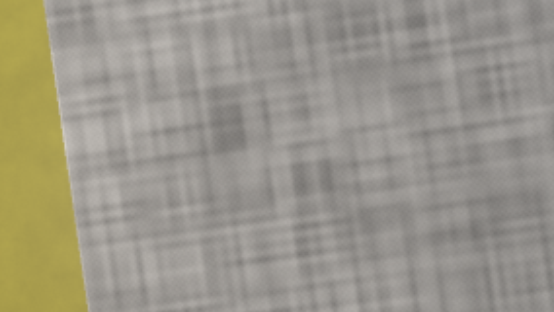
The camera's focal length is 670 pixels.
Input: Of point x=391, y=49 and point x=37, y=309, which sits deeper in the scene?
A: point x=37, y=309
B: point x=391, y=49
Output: A
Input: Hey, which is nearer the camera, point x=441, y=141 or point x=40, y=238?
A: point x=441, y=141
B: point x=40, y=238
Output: A
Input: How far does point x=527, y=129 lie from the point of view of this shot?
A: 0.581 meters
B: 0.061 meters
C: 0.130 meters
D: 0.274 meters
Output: D
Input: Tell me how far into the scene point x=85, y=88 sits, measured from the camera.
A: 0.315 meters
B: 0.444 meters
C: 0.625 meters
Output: A
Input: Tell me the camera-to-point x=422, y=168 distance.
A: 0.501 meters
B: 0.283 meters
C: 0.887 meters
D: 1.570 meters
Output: B
